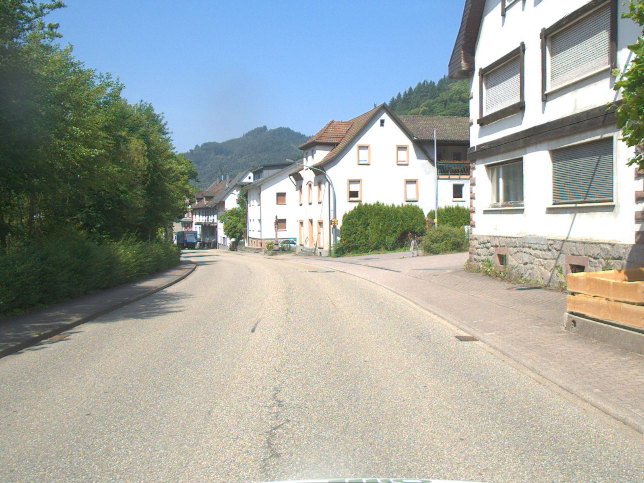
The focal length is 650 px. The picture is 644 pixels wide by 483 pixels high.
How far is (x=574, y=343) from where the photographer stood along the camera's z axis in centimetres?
883

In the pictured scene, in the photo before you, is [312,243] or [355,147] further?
[312,243]

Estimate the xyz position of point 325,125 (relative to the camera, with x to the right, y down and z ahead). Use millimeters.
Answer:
(365, -9991, 58550)

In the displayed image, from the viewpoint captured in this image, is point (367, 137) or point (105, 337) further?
point (367, 137)

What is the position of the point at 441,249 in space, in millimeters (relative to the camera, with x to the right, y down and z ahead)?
(6826, 458, 36825)

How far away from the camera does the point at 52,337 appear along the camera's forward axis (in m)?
11.3

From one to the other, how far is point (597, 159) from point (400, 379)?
9.48m

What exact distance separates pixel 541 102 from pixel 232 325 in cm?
1010

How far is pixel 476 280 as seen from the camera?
19246mm

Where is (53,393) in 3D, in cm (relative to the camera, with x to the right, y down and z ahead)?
(-286, 154, 704)

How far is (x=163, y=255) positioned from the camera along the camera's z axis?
3079 cm

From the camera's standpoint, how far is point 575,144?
15.2 metres

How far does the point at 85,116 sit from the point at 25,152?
9663mm

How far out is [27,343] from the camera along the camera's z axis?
1040 cm

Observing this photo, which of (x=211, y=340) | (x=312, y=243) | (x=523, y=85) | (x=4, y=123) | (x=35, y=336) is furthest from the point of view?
(x=312, y=243)

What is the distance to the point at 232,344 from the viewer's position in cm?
947

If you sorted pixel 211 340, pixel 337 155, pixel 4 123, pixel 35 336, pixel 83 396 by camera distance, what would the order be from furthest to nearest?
pixel 337 155
pixel 4 123
pixel 35 336
pixel 211 340
pixel 83 396

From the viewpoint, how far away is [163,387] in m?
6.92

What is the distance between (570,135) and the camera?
15234 millimetres

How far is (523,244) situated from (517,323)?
296 inches

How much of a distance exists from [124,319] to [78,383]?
626 centimetres

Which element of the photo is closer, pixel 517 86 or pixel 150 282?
pixel 517 86

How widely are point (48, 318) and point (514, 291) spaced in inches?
414
